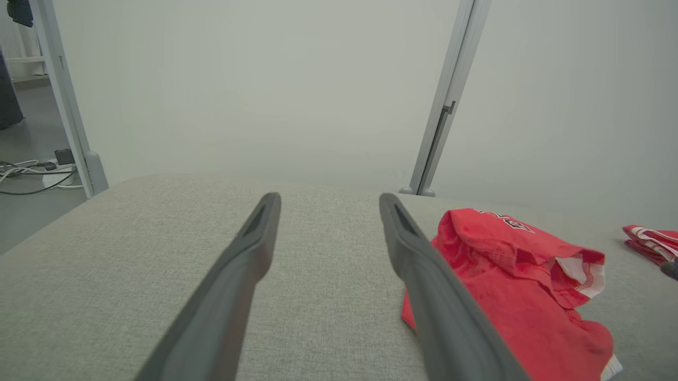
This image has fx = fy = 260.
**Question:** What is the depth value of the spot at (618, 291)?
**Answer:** 295 millimetres

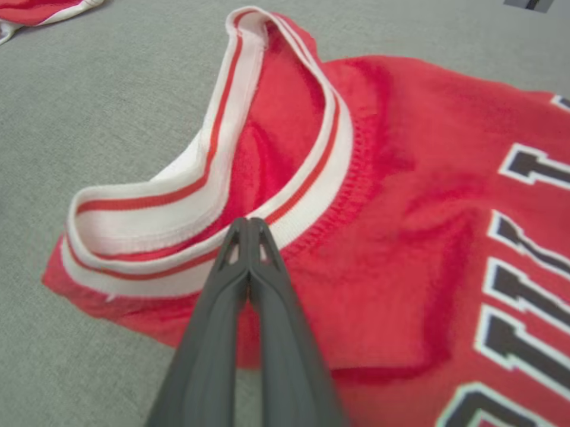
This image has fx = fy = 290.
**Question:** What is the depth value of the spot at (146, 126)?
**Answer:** 181 millimetres

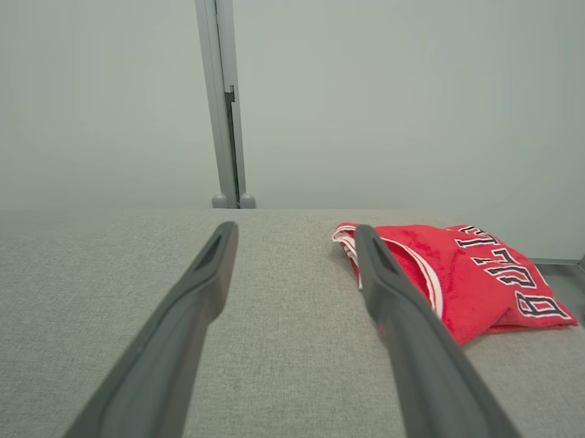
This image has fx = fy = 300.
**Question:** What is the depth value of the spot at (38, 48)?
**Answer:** 579 millimetres

